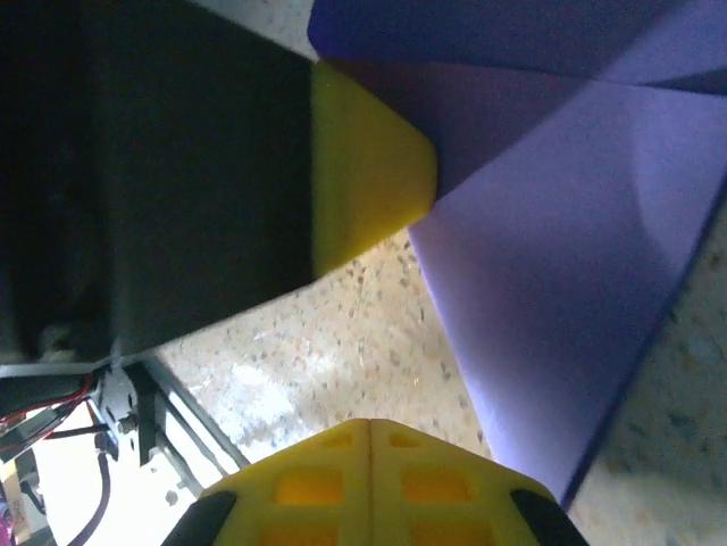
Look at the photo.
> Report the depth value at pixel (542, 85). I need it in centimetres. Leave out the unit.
8.2
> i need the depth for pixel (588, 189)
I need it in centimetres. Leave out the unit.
8.0
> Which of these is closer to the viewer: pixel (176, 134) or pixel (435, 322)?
pixel (176, 134)
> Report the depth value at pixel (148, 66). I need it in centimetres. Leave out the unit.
6.1
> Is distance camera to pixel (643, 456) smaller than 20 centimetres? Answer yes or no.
Yes
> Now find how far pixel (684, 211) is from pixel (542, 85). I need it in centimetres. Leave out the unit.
3.3
